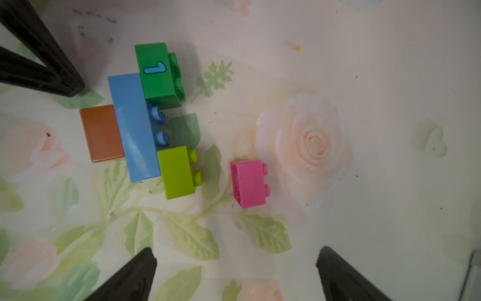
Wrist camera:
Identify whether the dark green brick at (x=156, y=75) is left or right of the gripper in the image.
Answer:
left
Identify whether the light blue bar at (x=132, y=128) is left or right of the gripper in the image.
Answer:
left
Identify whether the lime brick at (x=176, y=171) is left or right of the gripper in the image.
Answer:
left
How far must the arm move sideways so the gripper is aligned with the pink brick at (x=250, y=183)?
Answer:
right: 10 mm
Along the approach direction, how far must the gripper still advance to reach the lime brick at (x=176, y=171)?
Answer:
37 mm
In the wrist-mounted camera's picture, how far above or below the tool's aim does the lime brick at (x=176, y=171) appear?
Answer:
up: 27 mm
